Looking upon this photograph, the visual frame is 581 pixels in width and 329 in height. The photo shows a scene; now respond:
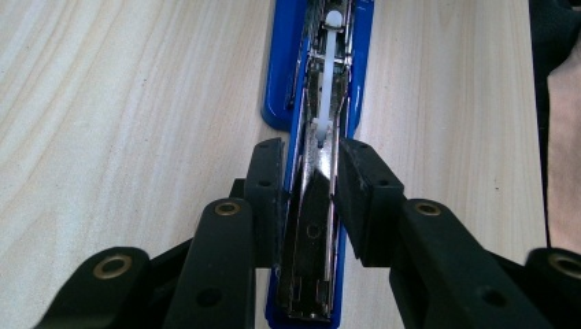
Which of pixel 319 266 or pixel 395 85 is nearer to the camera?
pixel 319 266

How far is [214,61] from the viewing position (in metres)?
0.155

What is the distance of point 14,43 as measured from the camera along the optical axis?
140 mm

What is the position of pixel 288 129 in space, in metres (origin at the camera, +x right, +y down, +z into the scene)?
(-0.001, -0.017, 0.146)

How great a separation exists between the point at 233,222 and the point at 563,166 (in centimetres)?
20.7

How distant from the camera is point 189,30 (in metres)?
0.157

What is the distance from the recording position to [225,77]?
153mm

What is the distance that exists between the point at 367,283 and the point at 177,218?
3.57 inches

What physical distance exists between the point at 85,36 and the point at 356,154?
14.8 cm

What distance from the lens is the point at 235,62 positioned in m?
0.157

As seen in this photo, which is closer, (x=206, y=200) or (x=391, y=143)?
(x=206, y=200)

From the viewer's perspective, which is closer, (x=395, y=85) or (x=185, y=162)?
(x=185, y=162)

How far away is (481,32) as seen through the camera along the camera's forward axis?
194mm

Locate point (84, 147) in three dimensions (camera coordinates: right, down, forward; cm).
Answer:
(-9.2, -0.8, 13.2)

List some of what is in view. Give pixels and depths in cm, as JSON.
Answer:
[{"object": "white plastic pusher", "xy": [328, 67], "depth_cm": 12.7}]

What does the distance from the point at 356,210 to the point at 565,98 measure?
19.2 cm

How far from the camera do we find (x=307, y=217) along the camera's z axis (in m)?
0.091

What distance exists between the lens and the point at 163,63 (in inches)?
5.89
